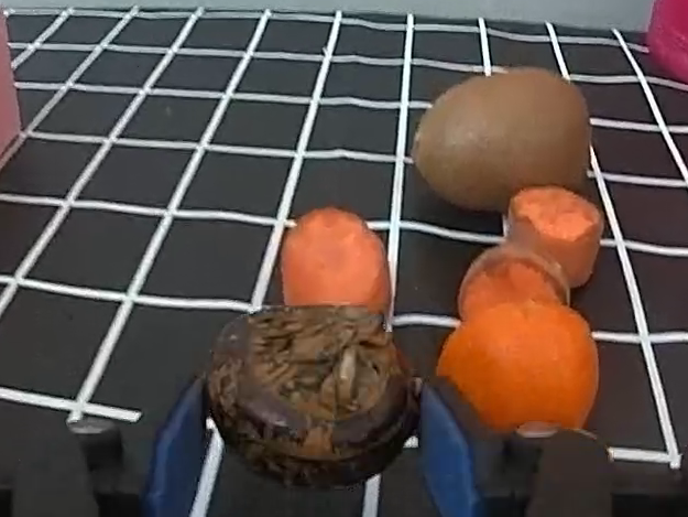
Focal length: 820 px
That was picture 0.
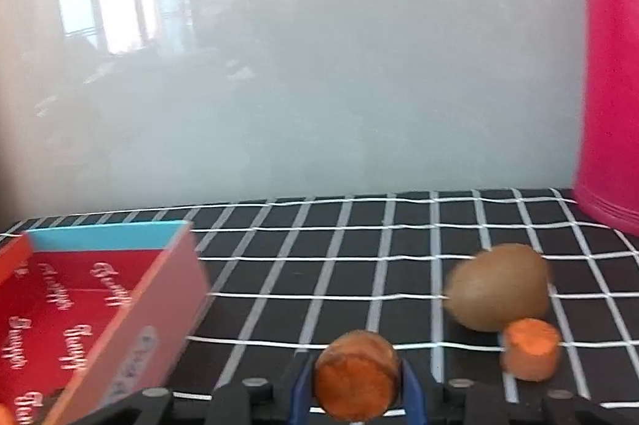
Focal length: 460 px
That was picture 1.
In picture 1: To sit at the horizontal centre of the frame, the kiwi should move left.
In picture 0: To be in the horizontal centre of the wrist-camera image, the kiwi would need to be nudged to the left.
